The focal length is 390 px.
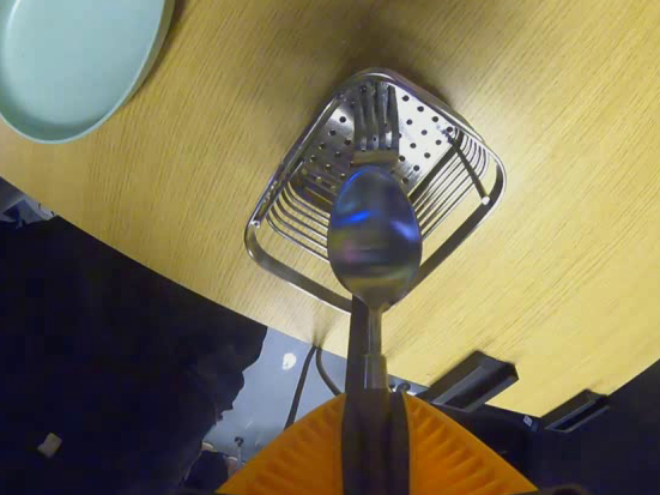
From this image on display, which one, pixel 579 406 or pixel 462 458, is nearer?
pixel 462 458

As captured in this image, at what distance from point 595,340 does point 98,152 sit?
1.504 ft

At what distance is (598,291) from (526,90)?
7.25 inches

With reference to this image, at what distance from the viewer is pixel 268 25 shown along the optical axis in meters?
0.201

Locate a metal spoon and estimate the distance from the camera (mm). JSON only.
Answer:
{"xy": [375, 233], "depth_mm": 156}

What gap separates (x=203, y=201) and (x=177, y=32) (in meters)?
0.140

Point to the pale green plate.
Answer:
(76, 24)

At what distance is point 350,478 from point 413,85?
19.8 cm

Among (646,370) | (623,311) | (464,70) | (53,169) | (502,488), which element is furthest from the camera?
(646,370)

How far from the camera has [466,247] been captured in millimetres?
256

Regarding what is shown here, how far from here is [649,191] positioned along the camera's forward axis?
0.202 meters

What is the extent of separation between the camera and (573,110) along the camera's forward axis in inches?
7.48

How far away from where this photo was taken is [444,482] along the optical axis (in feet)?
0.259

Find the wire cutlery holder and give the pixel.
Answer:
(442, 171)

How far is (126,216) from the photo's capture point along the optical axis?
11.65 inches

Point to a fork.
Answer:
(377, 124)

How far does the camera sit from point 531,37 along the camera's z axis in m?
0.174

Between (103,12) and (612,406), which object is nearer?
(103,12)

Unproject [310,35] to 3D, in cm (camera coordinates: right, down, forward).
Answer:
(-1.6, -14.3, 20.1)

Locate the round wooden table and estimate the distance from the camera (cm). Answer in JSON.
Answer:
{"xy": [561, 98], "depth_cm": 18.8}

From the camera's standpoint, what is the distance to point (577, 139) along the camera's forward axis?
0.199 metres

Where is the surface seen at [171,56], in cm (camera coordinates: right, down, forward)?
(-11.3, -14.6, 22.3)
